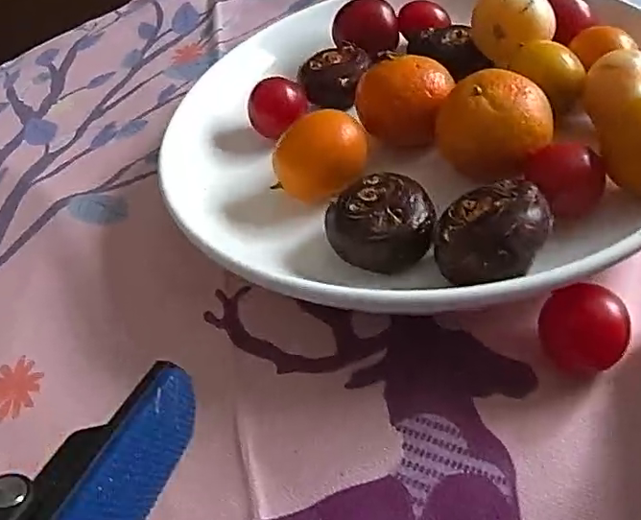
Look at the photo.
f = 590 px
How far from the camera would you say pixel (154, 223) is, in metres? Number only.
0.287
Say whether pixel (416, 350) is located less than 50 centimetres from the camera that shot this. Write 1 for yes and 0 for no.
1
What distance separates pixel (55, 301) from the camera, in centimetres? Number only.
26.6
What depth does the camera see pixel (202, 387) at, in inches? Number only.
8.4
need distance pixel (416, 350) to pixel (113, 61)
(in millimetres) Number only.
377
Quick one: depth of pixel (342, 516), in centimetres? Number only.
16.9
